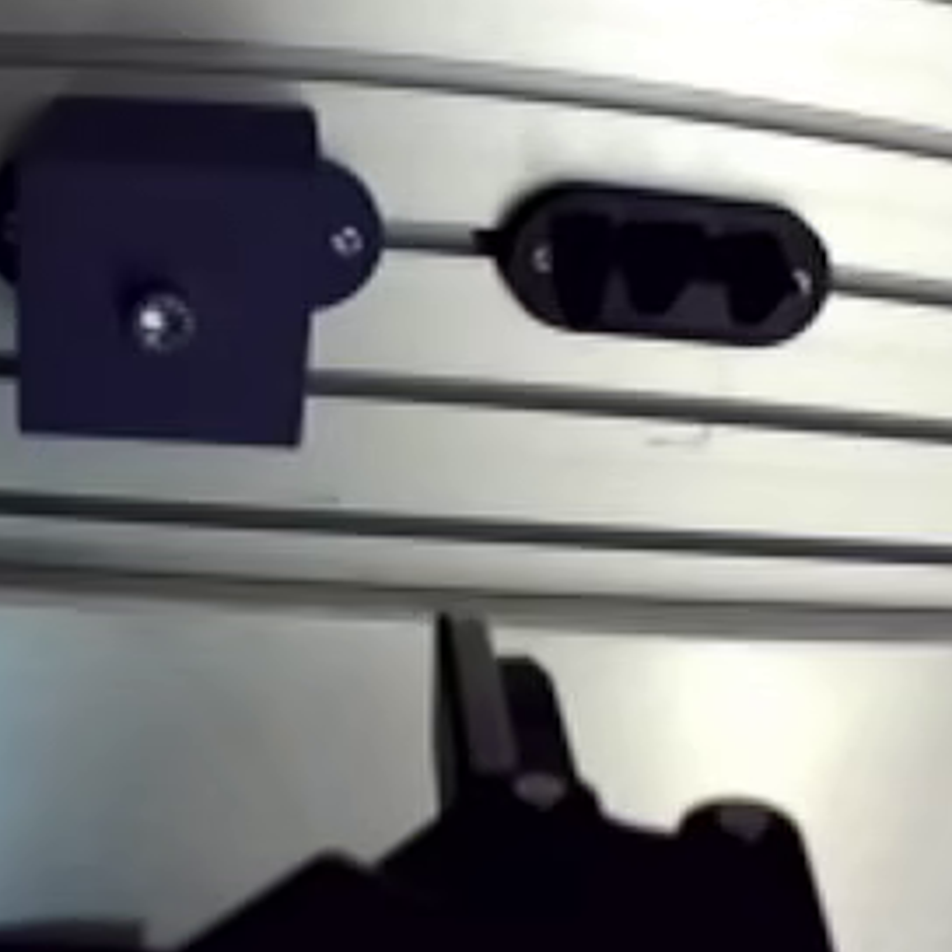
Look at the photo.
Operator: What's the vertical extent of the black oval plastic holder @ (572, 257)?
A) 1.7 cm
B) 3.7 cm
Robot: B
